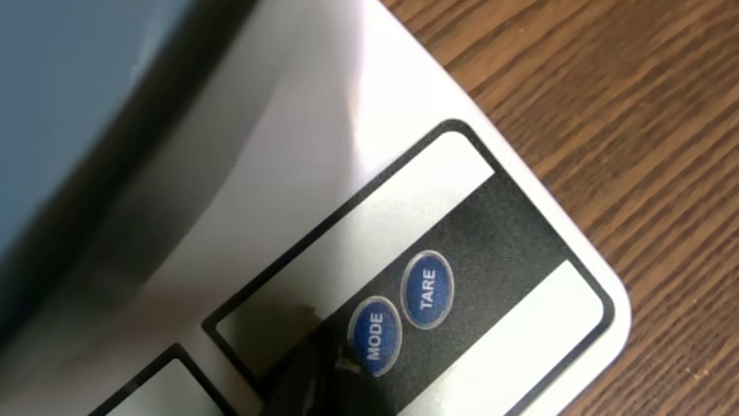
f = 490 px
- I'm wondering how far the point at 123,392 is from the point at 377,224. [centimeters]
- My estimate is 5.9 centimeters.
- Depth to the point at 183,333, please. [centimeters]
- About 9.4 centimeters.
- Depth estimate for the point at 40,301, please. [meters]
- The camera is 0.093 meters from the point at 40,301.
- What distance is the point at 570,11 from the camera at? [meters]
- Roughly 0.135 meters from the viewpoint.
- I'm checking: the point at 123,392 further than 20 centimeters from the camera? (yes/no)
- no
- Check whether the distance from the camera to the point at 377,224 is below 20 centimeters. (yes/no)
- yes
